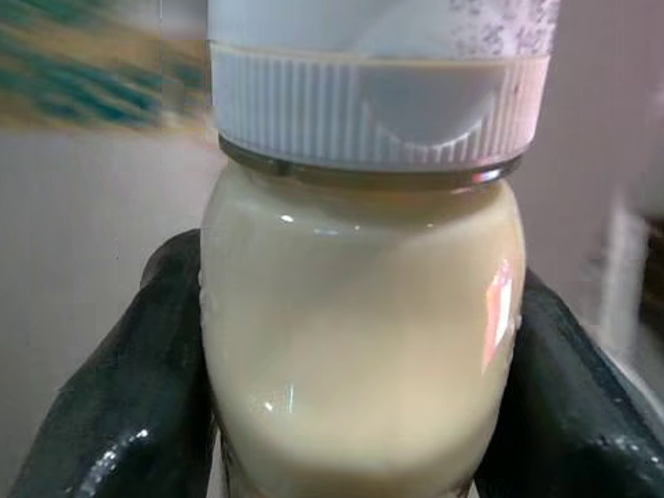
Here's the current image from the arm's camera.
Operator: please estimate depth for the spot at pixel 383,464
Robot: I'd say 5.8 centimeters.
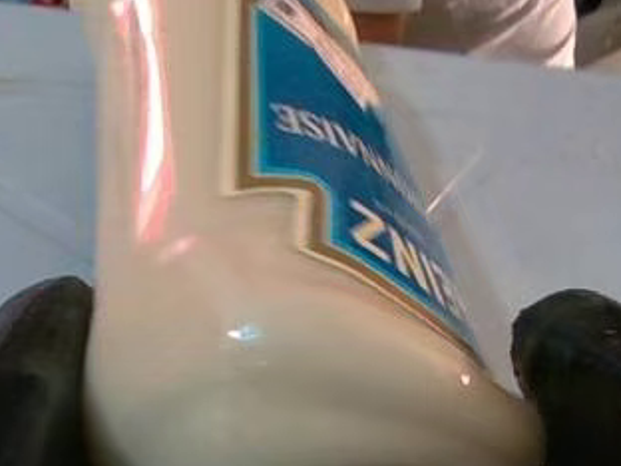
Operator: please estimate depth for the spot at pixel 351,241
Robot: I'd say 8.3 centimeters.
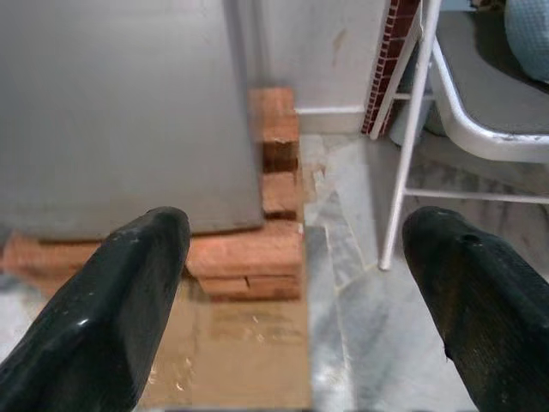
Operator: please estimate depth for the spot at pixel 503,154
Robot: I'd say 48.7 centimeters.
